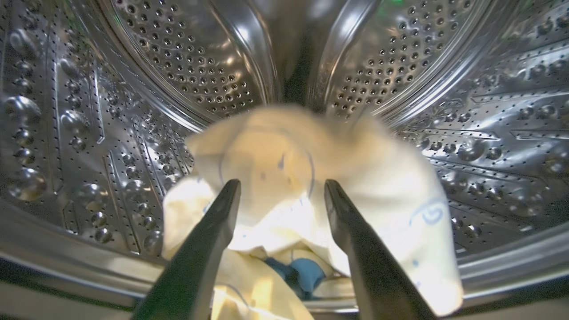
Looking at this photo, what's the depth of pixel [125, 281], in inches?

4.7 inches

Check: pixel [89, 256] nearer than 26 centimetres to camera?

yes

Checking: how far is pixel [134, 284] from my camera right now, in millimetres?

121 millimetres

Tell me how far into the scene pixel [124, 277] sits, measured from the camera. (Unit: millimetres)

121 millimetres

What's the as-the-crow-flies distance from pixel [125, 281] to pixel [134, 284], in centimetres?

0.5 centimetres

